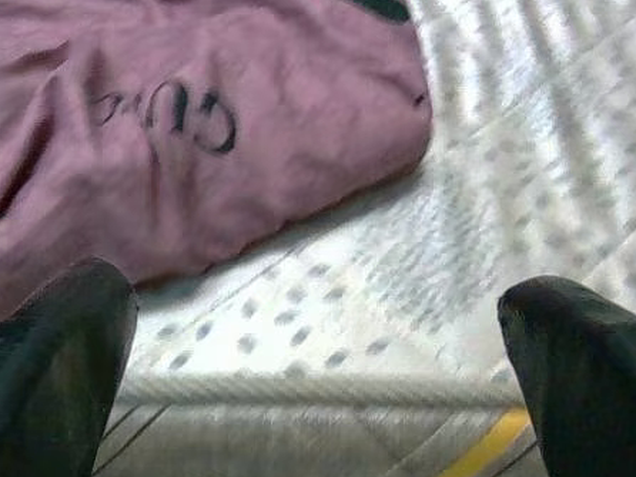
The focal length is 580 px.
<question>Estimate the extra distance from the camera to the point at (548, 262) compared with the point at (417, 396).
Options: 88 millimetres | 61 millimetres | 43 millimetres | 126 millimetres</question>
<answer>43 millimetres</answer>
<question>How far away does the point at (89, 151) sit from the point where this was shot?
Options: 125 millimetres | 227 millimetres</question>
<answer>227 millimetres</answer>
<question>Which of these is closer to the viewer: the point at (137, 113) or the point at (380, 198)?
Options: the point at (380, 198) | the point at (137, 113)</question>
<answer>the point at (137, 113)</answer>
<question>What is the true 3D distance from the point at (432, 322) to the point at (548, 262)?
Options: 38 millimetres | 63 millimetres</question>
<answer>63 millimetres</answer>
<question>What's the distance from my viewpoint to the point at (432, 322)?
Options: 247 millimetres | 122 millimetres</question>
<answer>247 millimetres</answer>
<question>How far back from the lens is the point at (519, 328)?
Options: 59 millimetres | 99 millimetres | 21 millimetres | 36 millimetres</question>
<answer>99 millimetres</answer>
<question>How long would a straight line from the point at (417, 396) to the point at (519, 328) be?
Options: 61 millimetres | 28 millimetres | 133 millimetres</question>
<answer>133 millimetres</answer>
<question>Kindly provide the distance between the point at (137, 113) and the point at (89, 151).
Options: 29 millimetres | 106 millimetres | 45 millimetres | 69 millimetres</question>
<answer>29 millimetres</answer>
